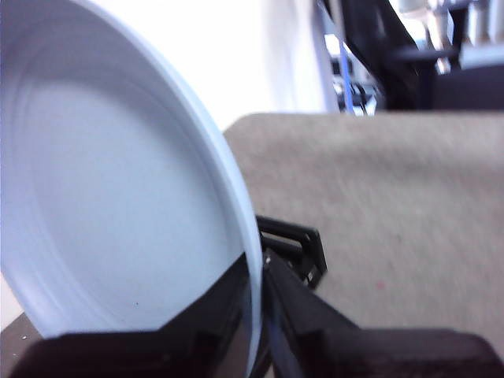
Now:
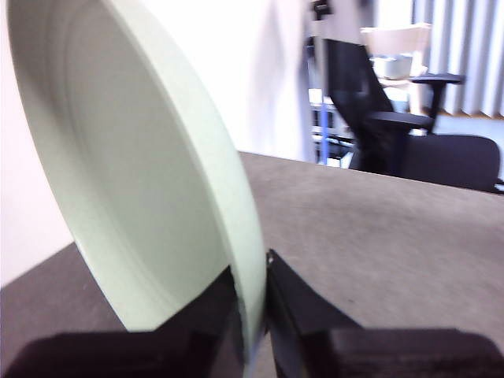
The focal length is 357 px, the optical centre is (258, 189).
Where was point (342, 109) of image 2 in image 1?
[361, 51]
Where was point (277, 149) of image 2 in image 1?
[300, 104]
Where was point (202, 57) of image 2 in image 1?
[216, 20]
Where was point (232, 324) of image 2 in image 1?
on the gripper
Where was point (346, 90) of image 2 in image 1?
[362, 29]
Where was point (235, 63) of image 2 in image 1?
[248, 21]
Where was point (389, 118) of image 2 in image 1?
[410, 55]
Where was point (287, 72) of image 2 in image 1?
[301, 22]
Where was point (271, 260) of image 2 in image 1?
on the gripper
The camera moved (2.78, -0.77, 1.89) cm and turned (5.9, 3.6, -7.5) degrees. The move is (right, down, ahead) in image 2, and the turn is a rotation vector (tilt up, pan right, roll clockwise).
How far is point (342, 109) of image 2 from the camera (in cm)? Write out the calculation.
Match in image 1: (361, 51)
Lens distortion: small
With the camera's turn undone = (361, 51) rotated by (-5.9, -3.6, 7.5) degrees = (348, 106)
Shift in x = 348 - 342 = 6 px, too small to triangulate
Depth ≈ 142.8 cm
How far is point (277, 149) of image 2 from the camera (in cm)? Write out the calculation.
Match in image 1: (300, 104)
Lens distortion: small
With the camera's turn undone = (300, 104) rotated by (-5.9, -3.6, 7.5) degrees = (285, 147)
Shift in x = 285 - 277 = 8 px, too small to triangulate
Depth ≈ 133.1 cm
